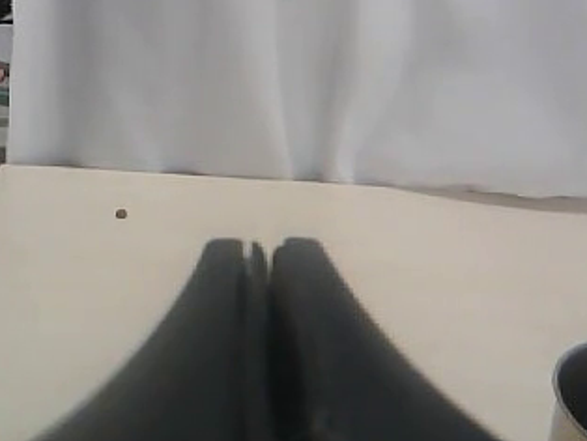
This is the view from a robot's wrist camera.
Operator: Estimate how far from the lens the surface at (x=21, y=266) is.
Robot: 59.5 cm
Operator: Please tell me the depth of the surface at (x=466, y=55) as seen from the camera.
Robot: 66.5 cm
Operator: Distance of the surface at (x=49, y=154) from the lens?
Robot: 72.2 cm
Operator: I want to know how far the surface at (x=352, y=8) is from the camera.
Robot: 64.8 cm
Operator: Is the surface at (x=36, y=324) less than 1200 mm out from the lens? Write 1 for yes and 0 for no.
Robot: 1
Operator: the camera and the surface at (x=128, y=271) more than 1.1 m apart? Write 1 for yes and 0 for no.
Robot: 0
